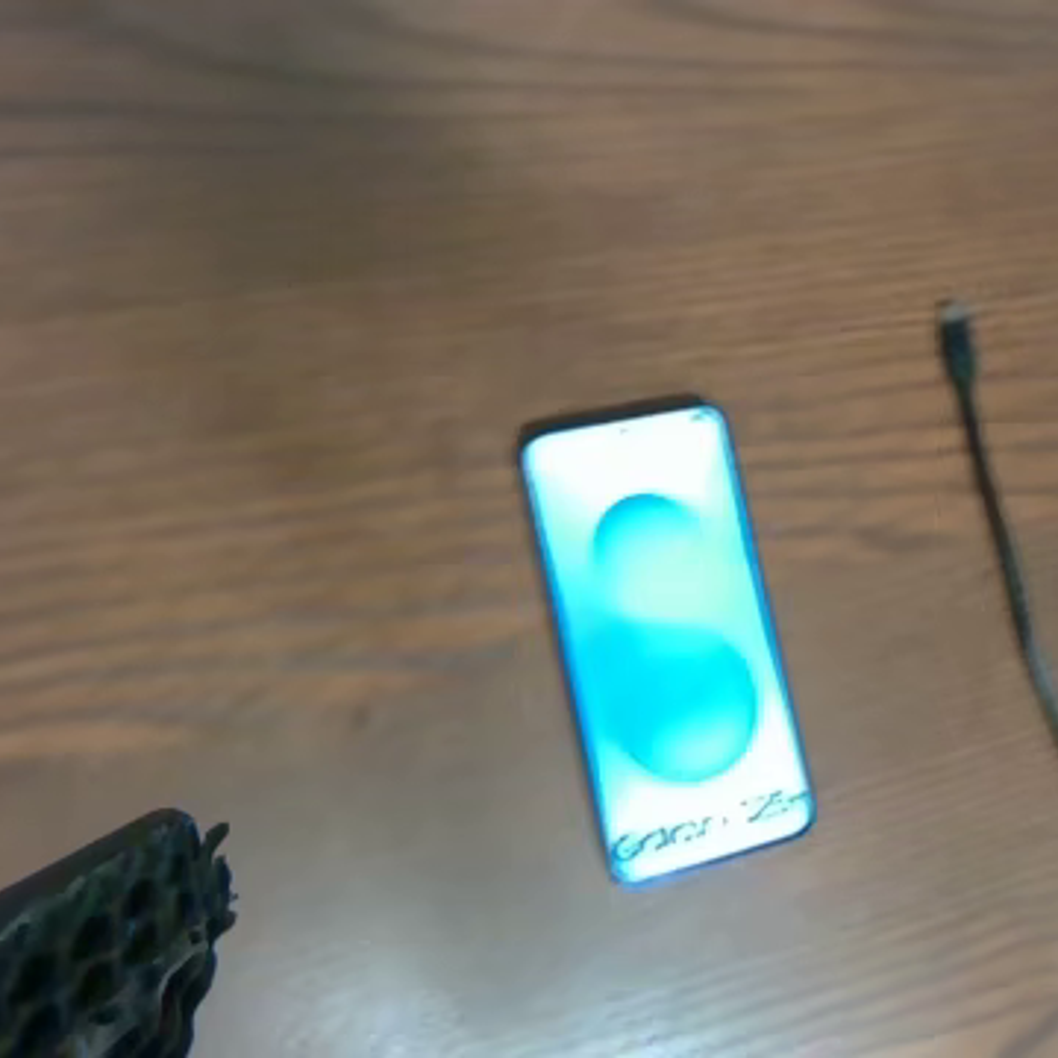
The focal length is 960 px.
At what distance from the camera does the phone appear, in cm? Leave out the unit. 33.9
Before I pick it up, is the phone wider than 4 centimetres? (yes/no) yes
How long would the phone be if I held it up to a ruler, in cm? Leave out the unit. 16.3
